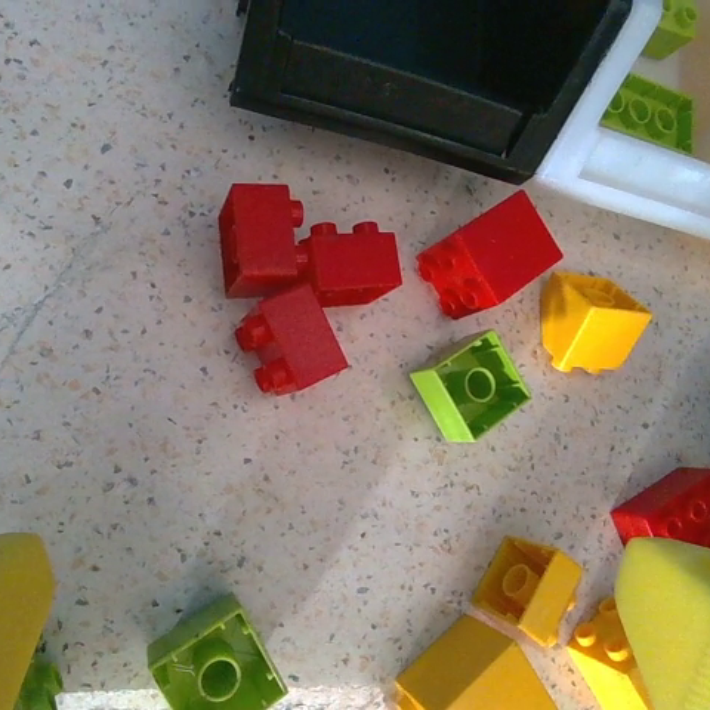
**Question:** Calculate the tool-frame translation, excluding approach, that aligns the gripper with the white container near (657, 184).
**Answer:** 13.4cm right and 2.8cm up.

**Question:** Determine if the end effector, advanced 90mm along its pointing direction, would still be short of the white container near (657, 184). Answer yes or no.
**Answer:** yes

